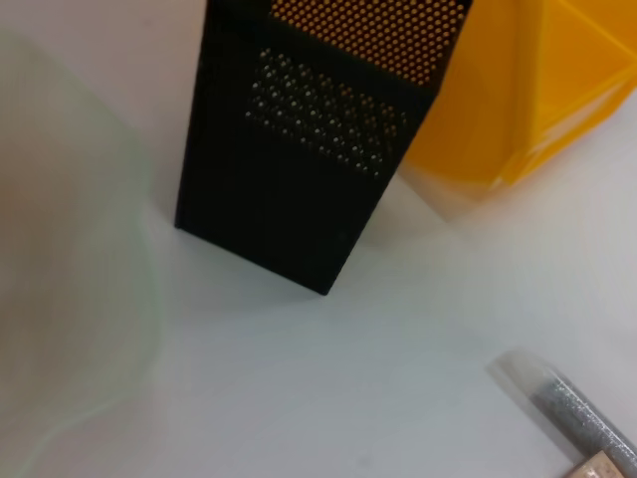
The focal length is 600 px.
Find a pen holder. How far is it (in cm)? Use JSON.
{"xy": [310, 149], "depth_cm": 20.0}
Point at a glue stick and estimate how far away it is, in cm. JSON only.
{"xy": [576, 413], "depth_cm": 24.5}
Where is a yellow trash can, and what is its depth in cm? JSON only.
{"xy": [518, 111], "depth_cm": 24.4}
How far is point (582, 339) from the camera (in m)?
0.281
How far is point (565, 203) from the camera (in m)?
0.335
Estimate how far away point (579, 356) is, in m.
0.275
